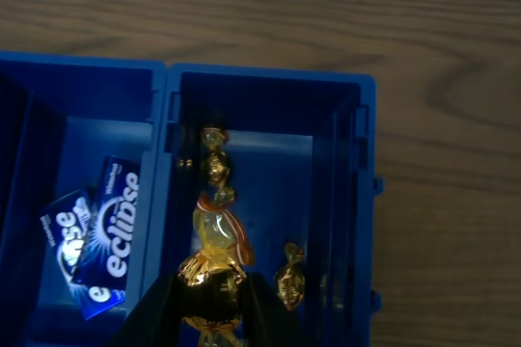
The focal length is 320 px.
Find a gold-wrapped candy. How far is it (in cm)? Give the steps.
Position in the image: (288, 276)
Edge pixels: (275, 276), (304, 276)
Span in pixels = 304 − 275 = 29 px
Real span ≈ 1.8 cm
Depth = focal length × real span ÷ span in pixels = 320 × 1.8 ÷ 29 = 19.9 cm
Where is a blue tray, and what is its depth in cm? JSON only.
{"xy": [61, 111], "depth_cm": 22.1}
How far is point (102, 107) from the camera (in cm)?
20.7
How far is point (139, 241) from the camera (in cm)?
14.1
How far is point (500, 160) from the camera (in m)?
0.223
